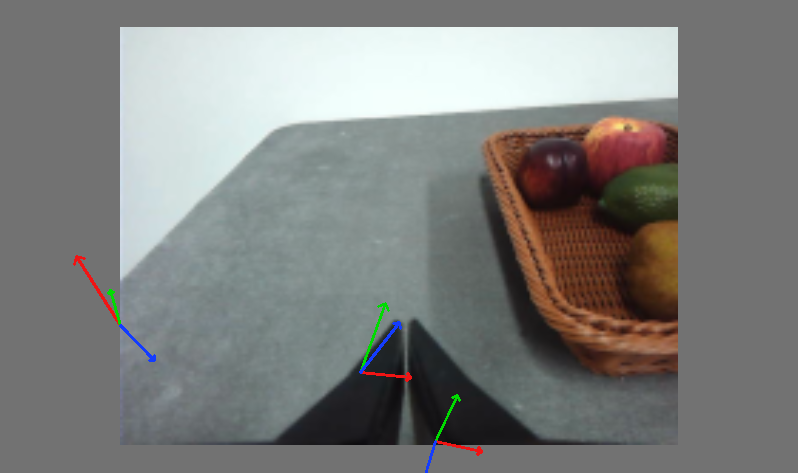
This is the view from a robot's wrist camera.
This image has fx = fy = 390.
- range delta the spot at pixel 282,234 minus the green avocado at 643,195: 0.085 m
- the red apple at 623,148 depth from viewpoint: 0.343 m
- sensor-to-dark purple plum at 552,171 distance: 0.346 m
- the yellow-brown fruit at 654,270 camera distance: 0.236 m
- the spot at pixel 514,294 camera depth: 0.298 m
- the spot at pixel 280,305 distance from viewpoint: 0.307 m
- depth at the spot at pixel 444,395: 0.080 m
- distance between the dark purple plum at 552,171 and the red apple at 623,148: 0.063 m
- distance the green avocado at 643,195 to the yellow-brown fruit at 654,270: 0.097 m
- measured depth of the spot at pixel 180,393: 0.245 m
